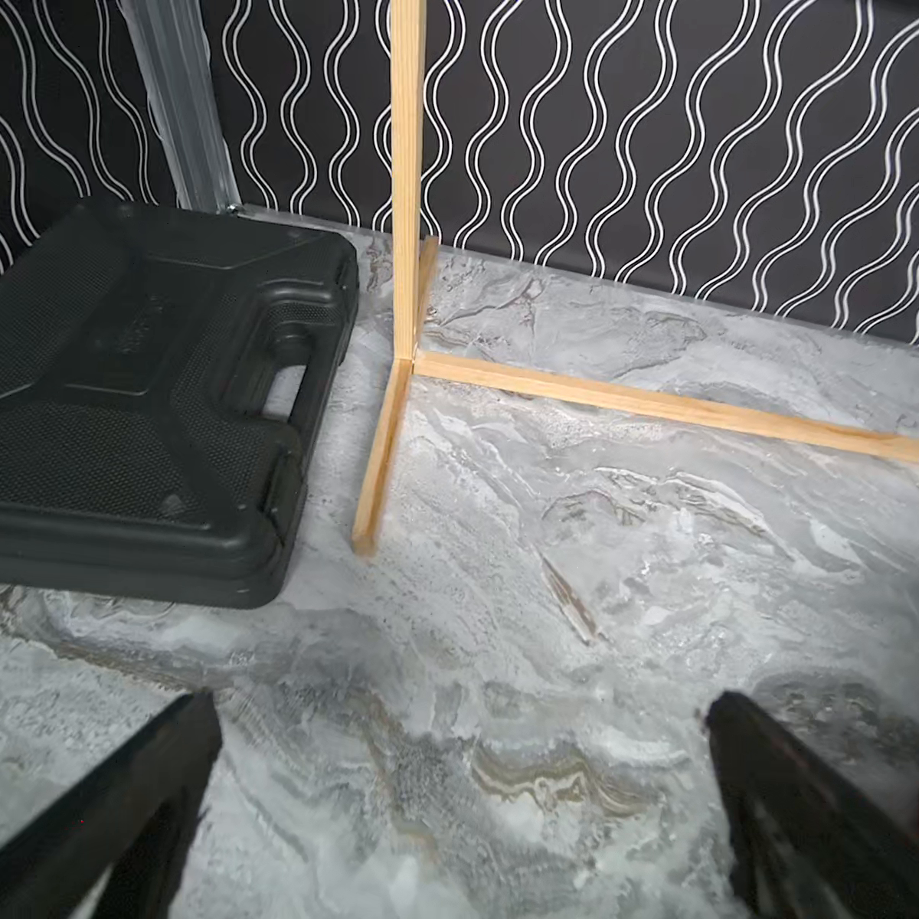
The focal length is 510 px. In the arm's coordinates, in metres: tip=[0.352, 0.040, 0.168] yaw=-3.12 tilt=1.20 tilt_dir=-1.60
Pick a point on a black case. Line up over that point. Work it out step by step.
Black case: pixel (70, 451)
Going straight down, the gripper lands at: (410, 833)
Gap right in the image ~ -0.160 m
Gap up in the image ~ 0.118 m
Image right, in the arm's axes = (cos(yaw), sin(yaw)) = (cos(-3.12), sin(-3.12)) = (-1.000, -0.022)
Image up, in the arm's axes = (-sin(yaw), cos(yaw)) = (0.022, -1.000)
Move = gap right * image right + gap up * image up = -0.160 * (-1.000, -0.022) + 0.118 * (0.022, -1.000) = (0.163, -0.114) m
New position = tip + move = (0.352, 0.040) + (0.163, -0.114) = (0.515, -0.074) m
Distance to move = sqrt(0.163**2 + (-0.114)**2) = 0.199 m
Lined up already (within 0.02 m)? 0.199 >= 0.02, so no
